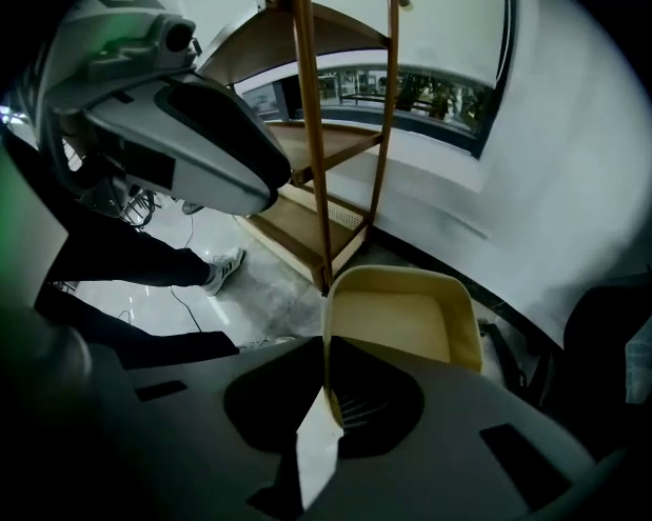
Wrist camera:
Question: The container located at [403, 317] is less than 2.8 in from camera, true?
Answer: no

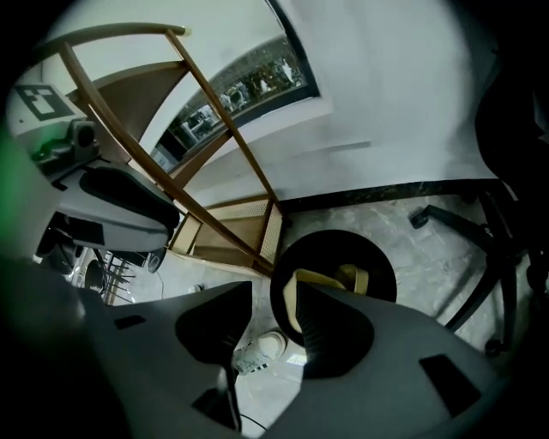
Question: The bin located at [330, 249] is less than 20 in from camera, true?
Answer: yes

